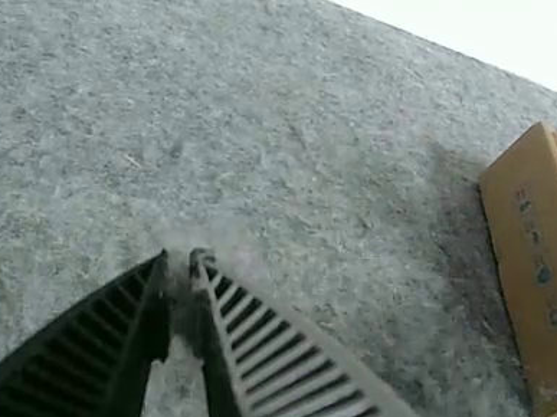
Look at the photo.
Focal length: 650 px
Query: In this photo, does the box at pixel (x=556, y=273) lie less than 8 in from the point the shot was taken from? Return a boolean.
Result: False
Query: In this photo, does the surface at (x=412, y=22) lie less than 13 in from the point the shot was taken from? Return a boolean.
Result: False
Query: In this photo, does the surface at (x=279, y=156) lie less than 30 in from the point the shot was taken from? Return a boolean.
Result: True
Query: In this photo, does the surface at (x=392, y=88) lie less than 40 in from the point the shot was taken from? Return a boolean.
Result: True
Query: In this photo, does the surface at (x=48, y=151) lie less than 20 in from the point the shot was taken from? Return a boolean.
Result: True
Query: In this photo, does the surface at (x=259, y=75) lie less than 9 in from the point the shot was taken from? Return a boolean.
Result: False
